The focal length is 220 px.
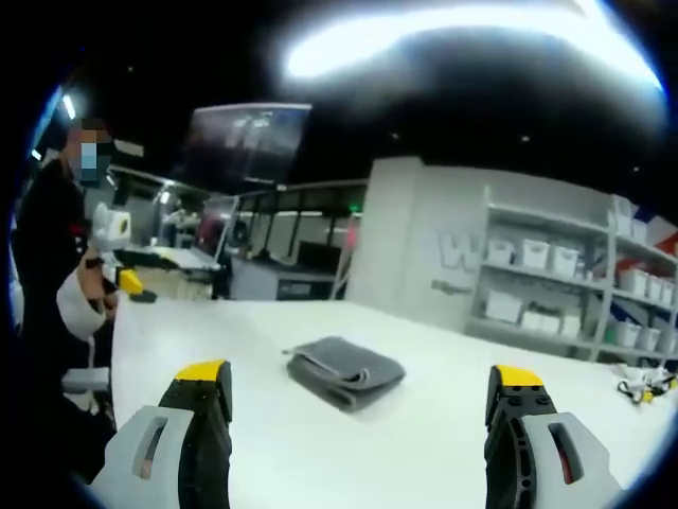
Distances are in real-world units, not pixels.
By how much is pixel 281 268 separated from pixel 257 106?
2.154 m

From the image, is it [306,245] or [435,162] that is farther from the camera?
[306,245]

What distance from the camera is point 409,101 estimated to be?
2.104 m

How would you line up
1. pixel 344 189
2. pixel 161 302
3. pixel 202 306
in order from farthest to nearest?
1. pixel 344 189
2. pixel 202 306
3. pixel 161 302

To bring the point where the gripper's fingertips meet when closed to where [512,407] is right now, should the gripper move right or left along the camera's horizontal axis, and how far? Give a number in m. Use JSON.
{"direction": "right", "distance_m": 0.052}

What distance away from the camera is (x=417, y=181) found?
2.964m

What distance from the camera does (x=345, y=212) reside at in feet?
13.305

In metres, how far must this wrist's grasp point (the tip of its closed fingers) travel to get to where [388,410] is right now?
0.301

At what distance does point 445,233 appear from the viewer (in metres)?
2.698

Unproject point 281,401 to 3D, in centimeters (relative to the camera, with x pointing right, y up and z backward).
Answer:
(-11.8, -23.1, -30.8)

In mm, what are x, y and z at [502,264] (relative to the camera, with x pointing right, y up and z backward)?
(1439, -22, -1804)

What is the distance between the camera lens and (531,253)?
5.192 ft

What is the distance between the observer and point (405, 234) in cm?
294.8

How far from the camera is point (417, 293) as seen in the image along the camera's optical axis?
2.782 metres

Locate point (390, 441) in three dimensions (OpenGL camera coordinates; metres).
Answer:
(0.057, -0.265, -0.251)

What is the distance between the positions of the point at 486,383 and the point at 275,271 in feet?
7.642

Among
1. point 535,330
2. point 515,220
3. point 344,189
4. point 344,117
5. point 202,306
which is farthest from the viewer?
point 344,189

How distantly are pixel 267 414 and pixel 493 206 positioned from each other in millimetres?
2427

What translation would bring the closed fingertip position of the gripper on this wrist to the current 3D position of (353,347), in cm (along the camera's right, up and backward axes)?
(-0.9, -13.4, -34.9)

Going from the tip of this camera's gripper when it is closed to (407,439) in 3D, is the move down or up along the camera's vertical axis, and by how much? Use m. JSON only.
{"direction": "down", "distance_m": 0.216}

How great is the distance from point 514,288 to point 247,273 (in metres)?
3.240

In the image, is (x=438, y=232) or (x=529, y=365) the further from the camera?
(x=438, y=232)

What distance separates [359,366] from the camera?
1.295ft

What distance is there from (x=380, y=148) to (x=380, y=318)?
3043 millimetres

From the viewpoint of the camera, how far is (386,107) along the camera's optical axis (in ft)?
7.563

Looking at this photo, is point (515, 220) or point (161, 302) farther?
point (515, 220)

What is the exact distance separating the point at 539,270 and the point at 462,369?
66.49 inches
